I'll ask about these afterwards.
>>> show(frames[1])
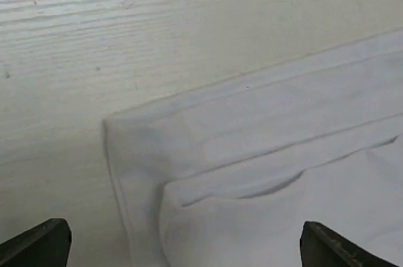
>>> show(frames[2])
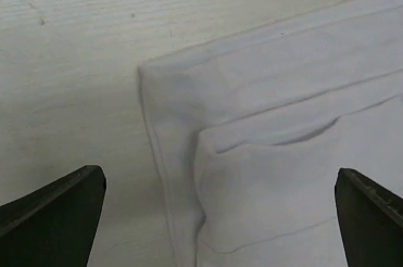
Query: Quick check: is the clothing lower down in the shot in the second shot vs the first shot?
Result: No
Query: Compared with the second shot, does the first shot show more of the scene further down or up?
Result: Up
